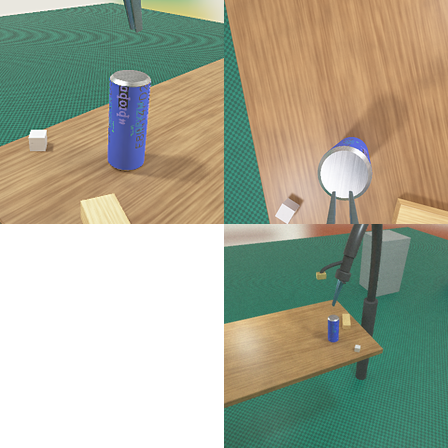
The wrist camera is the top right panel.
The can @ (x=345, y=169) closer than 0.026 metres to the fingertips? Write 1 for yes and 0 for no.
0
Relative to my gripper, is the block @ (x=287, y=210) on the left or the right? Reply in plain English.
The block @ (x=287, y=210) is positioned to the gripper's left.
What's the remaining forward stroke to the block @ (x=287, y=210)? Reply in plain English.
The fingertips would come level with the block @ (x=287, y=210) after a forward move of 14.2 centimetres.
